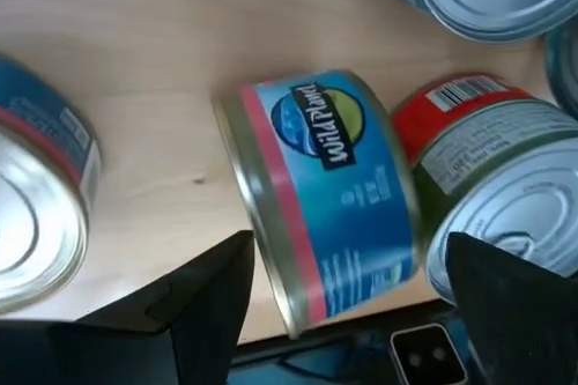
Along the hand's own axes, what displacement gets it to the plain silver-lidded round tin at pixel 498,6? Round it.
Answer: 5 centimetres right, then 7 centimetres up, then 4 centimetres forward
Are my fingertips within 1.2 centimetres of the gold-lidded tin at pixel 323,172?
Answer: No
